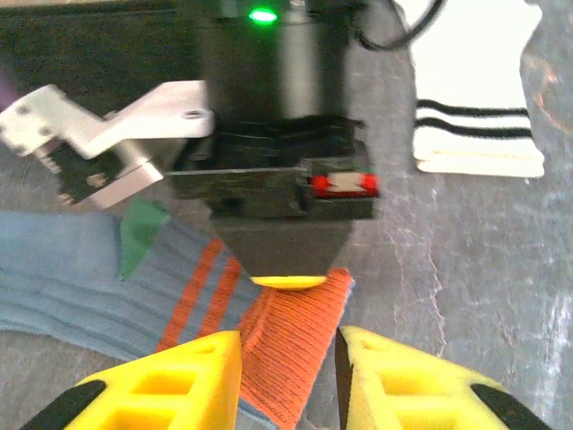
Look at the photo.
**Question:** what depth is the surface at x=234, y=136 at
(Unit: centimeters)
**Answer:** Around 12.4 cm.

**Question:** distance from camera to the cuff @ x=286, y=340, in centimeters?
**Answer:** Around 16.9 cm.

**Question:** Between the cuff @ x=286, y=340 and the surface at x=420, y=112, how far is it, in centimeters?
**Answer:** Around 17.7 cm.

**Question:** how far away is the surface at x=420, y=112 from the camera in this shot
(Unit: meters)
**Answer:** Around 0.242 m.

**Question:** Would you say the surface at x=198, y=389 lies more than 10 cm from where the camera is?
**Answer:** No.

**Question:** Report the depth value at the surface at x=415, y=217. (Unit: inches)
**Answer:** Around 8.5 in.

